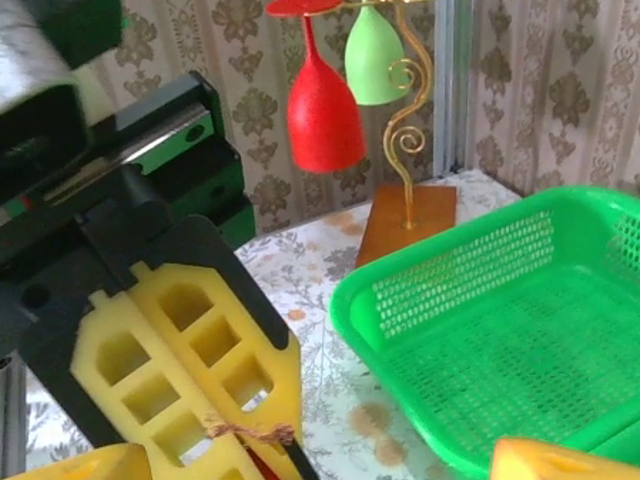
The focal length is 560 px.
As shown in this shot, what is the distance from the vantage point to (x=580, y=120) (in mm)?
700

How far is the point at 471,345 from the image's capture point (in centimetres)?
59.1

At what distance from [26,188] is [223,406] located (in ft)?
0.218

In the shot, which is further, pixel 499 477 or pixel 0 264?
pixel 0 264

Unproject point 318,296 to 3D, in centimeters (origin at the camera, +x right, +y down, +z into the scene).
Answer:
(-0.2, 7.1, 69.0)

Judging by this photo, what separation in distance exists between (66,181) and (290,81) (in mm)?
699

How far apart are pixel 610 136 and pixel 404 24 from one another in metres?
0.280

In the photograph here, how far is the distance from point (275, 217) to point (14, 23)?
82.7 cm

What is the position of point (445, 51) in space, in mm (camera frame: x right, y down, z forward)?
(190, -285, 853)

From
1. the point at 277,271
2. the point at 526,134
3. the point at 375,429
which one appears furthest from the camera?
the point at 526,134

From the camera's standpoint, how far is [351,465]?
49.3 centimetres

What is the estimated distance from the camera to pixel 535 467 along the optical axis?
0.252ft

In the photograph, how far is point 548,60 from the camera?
72.0cm

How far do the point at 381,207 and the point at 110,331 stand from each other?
0.706m

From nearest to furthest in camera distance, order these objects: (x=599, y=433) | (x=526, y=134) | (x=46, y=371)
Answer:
(x=46, y=371)
(x=599, y=433)
(x=526, y=134)

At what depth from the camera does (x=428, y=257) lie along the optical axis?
23.08 inches

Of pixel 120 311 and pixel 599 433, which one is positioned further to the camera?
pixel 599 433

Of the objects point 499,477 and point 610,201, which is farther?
point 610,201

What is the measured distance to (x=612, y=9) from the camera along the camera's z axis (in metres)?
0.613

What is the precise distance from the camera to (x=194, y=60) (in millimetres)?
735

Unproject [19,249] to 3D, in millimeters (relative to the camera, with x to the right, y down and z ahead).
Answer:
(-66, 2, 121)

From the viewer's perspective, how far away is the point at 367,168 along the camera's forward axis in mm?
928

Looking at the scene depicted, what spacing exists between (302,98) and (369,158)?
1.168ft
